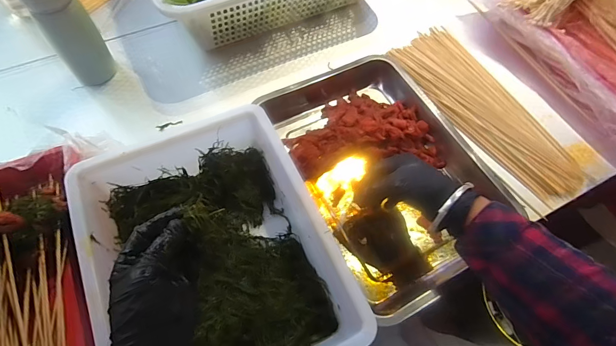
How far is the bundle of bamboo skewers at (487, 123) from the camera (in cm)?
57.5
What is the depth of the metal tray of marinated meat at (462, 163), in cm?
50.9
